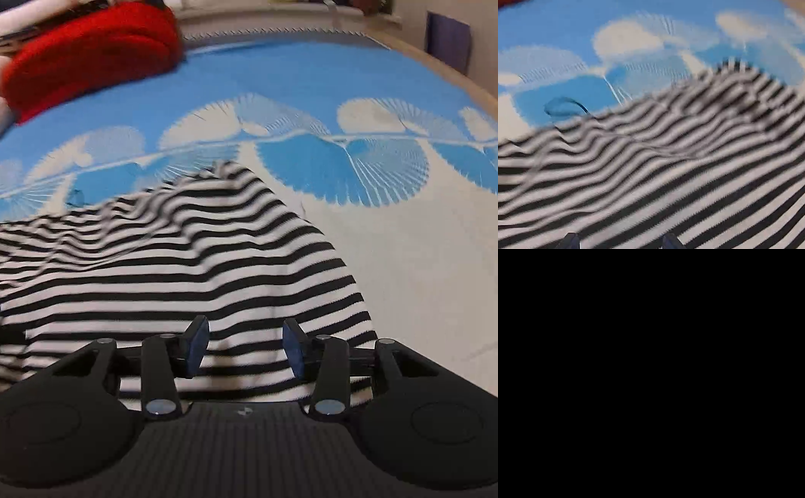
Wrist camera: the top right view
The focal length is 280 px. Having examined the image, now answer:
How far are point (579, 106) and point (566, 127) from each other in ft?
0.29

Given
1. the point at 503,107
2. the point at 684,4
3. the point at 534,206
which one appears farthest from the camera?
the point at 684,4

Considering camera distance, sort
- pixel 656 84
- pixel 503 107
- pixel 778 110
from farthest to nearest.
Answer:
pixel 656 84 > pixel 503 107 > pixel 778 110

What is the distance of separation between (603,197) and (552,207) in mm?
40

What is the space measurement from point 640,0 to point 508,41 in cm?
35.2

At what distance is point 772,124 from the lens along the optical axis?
269mm

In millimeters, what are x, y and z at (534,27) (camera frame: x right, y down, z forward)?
(-243, -220, 535)

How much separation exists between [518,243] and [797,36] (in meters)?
0.74

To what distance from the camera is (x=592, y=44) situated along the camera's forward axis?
47.5 centimetres

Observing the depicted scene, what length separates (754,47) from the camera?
0.53 m

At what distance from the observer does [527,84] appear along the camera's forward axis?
377mm

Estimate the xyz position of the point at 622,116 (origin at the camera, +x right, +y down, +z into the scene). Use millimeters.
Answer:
(-29, -8, 279)

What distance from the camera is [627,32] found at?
51.6 centimetres

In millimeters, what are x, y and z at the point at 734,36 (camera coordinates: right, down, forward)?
(179, -194, 556)

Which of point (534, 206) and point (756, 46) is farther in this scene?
point (756, 46)

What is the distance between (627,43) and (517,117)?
0.24m

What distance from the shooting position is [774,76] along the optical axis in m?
0.45

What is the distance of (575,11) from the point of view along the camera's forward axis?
601 millimetres

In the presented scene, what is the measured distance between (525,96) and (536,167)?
0.17 metres

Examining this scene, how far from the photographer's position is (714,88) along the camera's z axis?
0.30m

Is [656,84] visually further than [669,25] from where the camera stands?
No

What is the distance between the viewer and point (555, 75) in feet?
1.30

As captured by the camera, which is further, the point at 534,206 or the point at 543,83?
the point at 543,83
